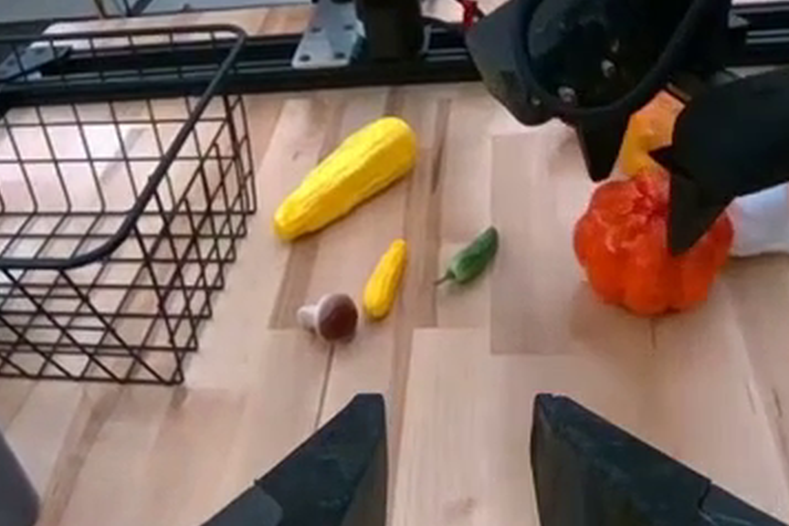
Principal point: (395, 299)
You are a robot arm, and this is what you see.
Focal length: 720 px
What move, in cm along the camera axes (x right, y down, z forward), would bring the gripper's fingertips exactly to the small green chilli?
(3.7, -4.4, 32.2)
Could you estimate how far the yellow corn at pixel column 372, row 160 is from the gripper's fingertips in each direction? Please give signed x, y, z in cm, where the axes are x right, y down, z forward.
(-2.6, -11.3, 37.7)
